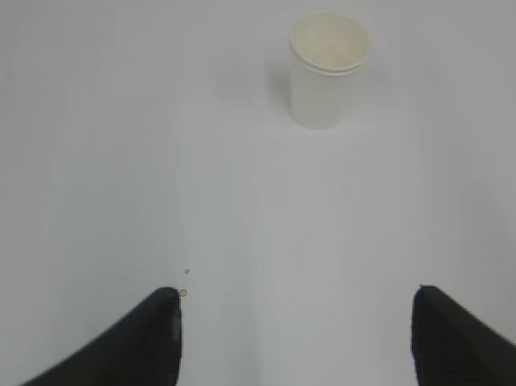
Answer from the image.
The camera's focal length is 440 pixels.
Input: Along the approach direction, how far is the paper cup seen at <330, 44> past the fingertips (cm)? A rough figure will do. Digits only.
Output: 34
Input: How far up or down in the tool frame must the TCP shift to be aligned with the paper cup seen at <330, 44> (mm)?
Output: up 60
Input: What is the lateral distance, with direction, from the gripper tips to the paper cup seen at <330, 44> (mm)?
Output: right 34
